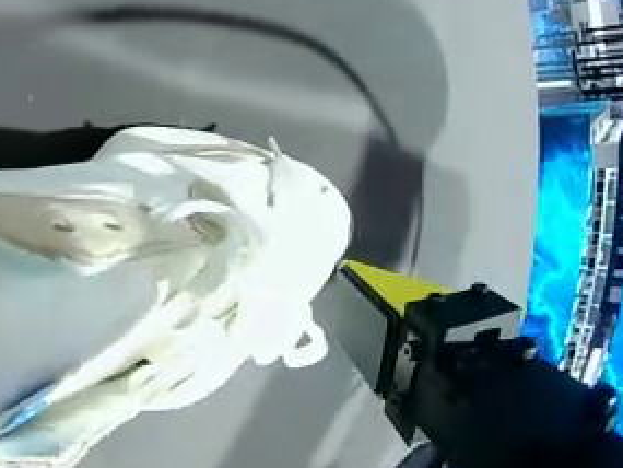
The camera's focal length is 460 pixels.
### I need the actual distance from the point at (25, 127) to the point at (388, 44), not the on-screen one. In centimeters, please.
around 27.4 centimetres

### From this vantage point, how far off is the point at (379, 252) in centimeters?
around 36.6 centimetres

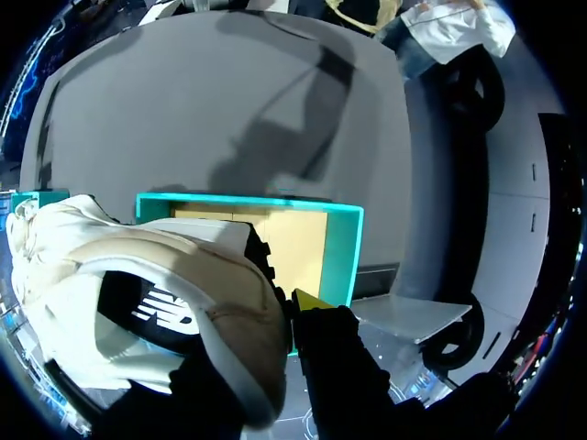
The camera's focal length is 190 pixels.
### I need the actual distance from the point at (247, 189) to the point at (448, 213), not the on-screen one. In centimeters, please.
around 209.1 centimetres

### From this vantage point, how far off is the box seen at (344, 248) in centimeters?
around 36.5 centimetres

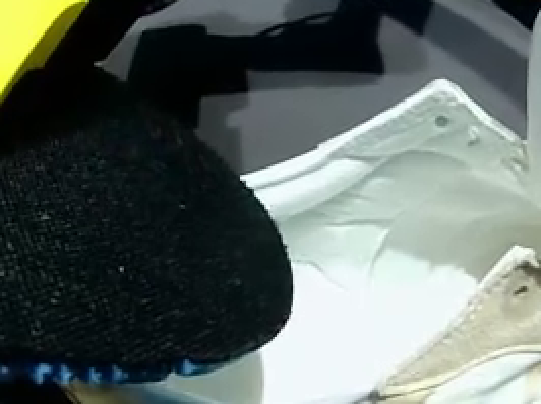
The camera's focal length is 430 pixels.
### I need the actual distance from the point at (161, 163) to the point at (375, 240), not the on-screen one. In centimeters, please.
around 8.9 centimetres

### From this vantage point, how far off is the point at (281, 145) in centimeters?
around 28.1 centimetres

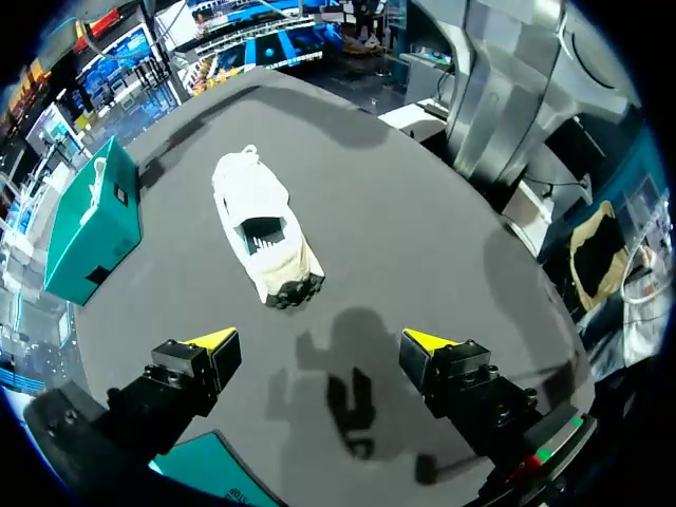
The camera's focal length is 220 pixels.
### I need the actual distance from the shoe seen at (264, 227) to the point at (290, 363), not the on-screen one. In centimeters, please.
around 18.3 centimetres

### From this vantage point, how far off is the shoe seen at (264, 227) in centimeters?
around 28.6 centimetres

